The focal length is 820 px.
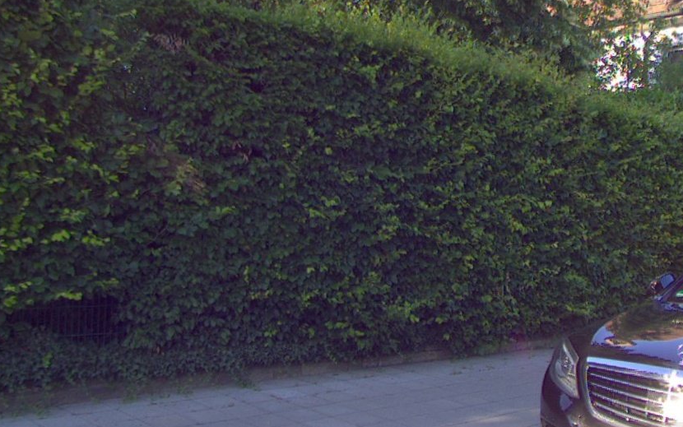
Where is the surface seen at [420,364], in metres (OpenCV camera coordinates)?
(0.75, 1.39, 7.77)

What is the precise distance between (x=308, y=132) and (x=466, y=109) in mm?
1830

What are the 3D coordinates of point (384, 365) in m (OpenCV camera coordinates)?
(0.40, 1.37, 7.59)

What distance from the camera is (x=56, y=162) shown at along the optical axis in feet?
17.7

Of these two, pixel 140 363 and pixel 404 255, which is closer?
pixel 140 363

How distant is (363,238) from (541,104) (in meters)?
2.72

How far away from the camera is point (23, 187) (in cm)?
523

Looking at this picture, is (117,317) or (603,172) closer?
(117,317)

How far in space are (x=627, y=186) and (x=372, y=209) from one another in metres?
4.38

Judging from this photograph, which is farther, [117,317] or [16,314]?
[117,317]

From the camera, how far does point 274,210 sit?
259 inches

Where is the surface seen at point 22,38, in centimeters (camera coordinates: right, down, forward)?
(-201, -106, 517)

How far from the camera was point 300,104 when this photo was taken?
6603 millimetres

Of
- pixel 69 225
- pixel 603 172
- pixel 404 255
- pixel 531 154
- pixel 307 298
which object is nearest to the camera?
pixel 69 225

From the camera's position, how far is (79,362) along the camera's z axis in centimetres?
571

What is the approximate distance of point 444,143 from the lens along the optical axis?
7.58 metres

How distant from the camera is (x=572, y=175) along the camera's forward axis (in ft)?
30.0

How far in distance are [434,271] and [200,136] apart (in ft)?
9.14

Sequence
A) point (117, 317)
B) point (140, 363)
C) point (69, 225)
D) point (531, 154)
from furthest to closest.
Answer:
point (531, 154) > point (117, 317) > point (140, 363) > point (69, 225)

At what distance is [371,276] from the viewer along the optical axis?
7.22 metres

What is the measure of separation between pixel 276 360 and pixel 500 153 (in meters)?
3.09

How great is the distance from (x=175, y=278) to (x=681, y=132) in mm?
7806

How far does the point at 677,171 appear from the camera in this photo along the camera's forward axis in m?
10.9
